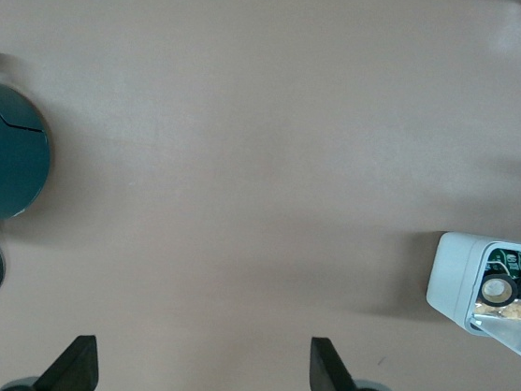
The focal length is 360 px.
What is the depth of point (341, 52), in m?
0.599
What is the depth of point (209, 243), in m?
0.644
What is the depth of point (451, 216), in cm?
64.9
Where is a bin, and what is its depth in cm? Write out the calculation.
Position in the image: (459, 281)
Endpoints: (472, 334), (489, 238)
Span in the image = sqrt((489 - 472)^2 + (334 - 238)^2) = 97 px
Physical span ≈ 15.0 cm
Distance from the camera = focal length * physical span / span in the image = 360 * 15.0 / 97 = 55.7 cm
